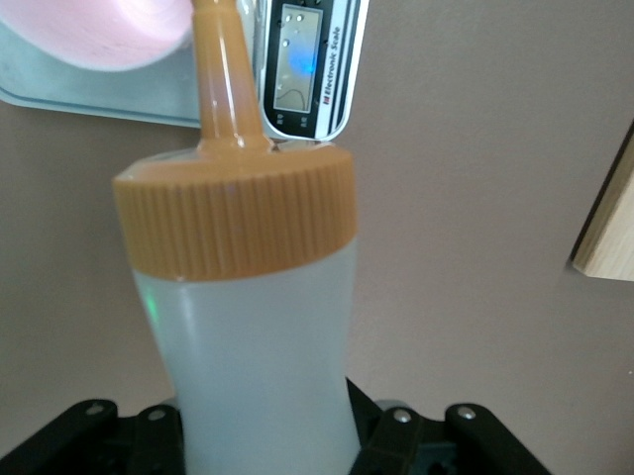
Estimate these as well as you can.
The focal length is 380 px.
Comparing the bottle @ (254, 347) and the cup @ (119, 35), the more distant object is the cup.
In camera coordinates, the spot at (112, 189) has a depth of 0.264 m.
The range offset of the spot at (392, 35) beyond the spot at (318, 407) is 0.136 m.
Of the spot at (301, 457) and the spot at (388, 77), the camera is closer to the spot at (301, 457).
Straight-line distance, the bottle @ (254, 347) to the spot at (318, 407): 0.025 m.
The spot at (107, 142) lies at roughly 0.250 m from the camera.
